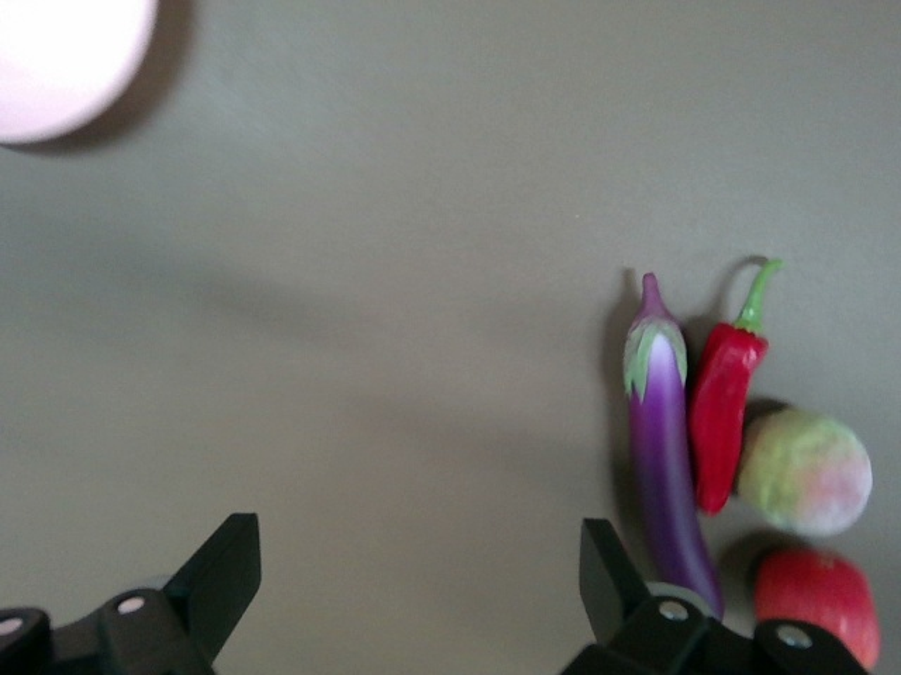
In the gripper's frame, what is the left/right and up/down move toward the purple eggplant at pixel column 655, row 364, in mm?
Right by 132 mm; up by 34 mm.
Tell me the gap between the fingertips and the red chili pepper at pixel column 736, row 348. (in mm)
About 258 mm.
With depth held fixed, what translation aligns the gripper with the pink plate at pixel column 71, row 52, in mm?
Left by 211 mm; up by 216 mm.
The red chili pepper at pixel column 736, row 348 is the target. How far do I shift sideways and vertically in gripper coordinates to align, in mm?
Right by 184 mm; up by 44 mm.
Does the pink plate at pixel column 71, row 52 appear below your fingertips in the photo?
No.
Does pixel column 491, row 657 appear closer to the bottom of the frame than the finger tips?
Yes.
